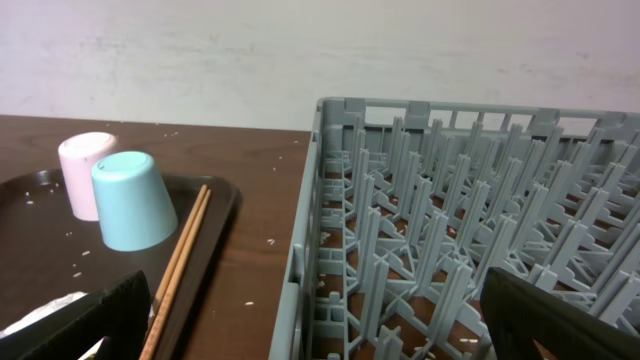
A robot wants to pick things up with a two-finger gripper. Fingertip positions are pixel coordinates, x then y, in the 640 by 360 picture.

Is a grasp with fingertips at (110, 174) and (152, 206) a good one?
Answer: Yes

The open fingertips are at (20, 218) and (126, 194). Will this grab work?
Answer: No

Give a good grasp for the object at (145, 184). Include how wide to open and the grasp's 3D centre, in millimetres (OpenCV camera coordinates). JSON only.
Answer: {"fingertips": [[82, 204], [173, 181]], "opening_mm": 84, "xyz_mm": [-187, 14, 324]}

